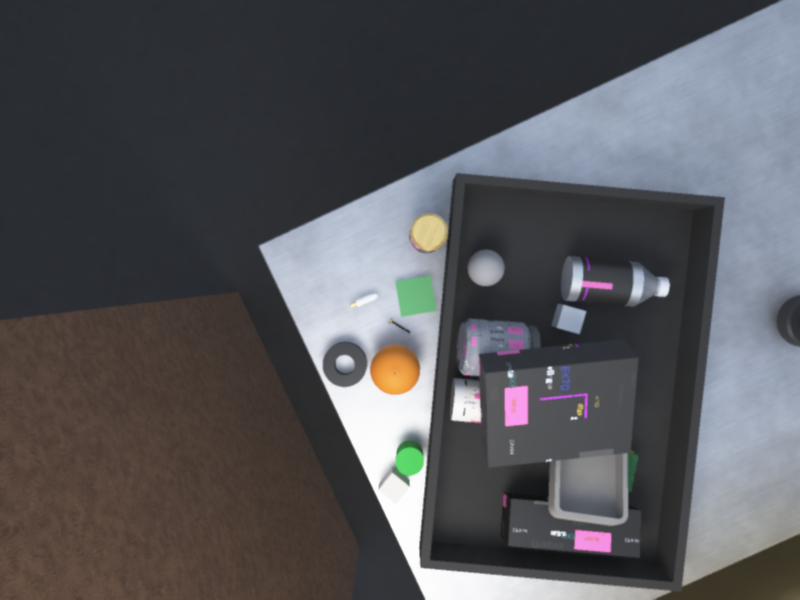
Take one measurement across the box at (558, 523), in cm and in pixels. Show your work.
Physical span ≈ 20.8 cm
Edges: (502, 518), (640, 531)
Span in pixels = sqrt((640 - 502)^2 + (531 - 518)^2) = 139 px
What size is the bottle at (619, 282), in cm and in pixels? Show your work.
Physical span ≈ 16.0 cm
Edges: (562, 277), (668, 287)
Span in pixels = sqrt((668 - 562)^2 + (287 - 277)^2) = 106 px
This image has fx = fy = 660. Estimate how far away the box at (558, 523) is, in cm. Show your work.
Depth = focal length * physical span / span in pixels = 660 * 20.8 / 139 = 98.8 cm
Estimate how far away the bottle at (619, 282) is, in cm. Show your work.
Depth = focal length * physical span / span in pixels = 660 * 16.0 / 106 = 99.6 cm
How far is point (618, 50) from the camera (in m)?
1.843
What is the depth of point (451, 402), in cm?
103.9
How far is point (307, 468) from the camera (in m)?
1.747
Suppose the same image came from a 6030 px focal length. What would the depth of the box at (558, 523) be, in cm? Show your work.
Depth = focal length * physical span / span in pixels = 6030 * 20.8 / 139 = 902.3 cm
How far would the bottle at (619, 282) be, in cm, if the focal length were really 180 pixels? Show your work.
Depth = focal length * physical span / span in pixels = 180 * 16.0 / 106 = 27.2 cm
